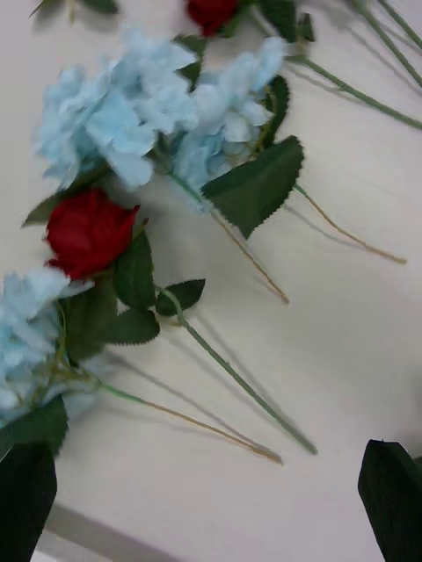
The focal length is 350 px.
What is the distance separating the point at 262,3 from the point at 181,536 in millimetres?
521

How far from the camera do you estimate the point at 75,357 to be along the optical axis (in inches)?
12.27

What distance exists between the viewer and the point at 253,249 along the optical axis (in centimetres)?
35.9

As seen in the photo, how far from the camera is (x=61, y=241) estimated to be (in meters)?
0.273

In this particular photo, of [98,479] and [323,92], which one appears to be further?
[323,92]

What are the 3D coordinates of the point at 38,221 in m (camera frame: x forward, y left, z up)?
(0.292, 0.146, 0.051)

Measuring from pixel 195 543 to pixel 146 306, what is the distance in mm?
239

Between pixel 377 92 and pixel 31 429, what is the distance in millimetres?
485

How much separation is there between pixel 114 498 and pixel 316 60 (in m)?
0.508

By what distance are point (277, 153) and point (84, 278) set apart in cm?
18.5

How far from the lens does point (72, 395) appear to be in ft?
0.996

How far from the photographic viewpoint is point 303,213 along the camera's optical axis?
368 mm

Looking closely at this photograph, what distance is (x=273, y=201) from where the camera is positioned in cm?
26.0

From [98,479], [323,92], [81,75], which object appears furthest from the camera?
[323,92]

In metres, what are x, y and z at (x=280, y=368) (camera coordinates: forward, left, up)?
(0.352, -0.072, -0.089)

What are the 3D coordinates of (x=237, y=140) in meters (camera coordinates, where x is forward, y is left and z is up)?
(0.292, -0.024, 0.120)

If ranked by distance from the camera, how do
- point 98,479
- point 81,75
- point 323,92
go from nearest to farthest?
1. point 81,75
2. point 98,479
3. point 323,92

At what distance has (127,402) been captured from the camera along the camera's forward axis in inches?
13.21

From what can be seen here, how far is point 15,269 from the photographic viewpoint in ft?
1.098

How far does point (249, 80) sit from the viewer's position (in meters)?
0.292

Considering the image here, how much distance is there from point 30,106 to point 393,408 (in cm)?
49.1

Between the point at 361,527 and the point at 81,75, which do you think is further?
the point at 361,527
